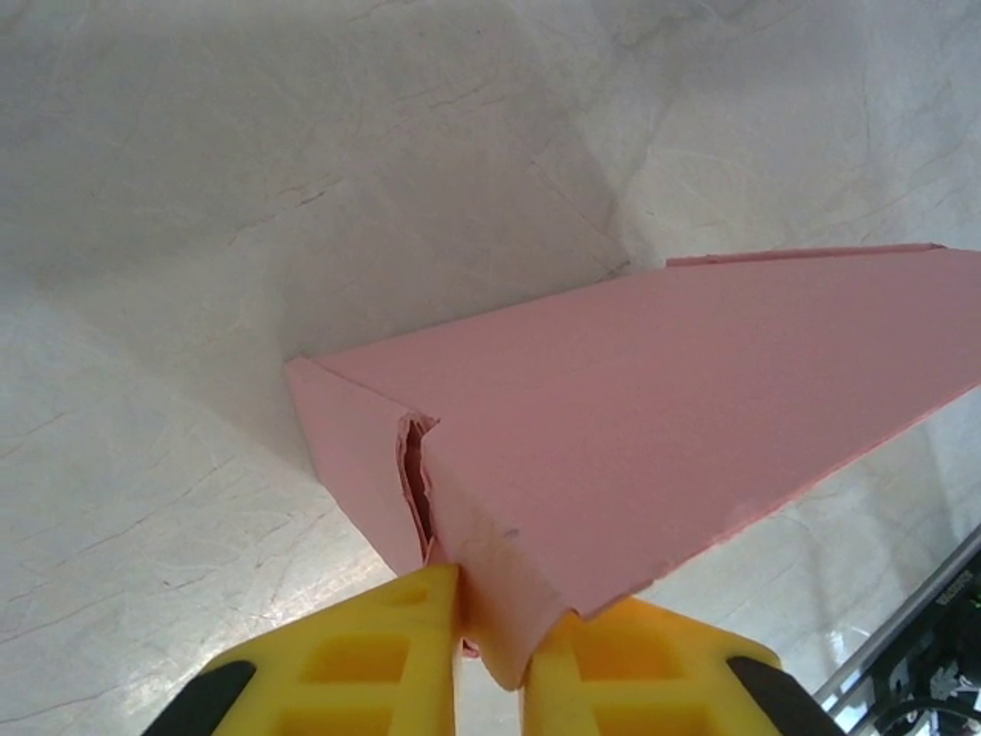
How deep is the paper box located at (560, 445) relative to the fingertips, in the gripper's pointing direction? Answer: Approximately 1.0 centimetres
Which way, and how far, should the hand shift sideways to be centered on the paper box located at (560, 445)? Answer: Right: 1.1 centimetres
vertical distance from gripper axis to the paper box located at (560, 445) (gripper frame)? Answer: Up: 2.1 centimetres
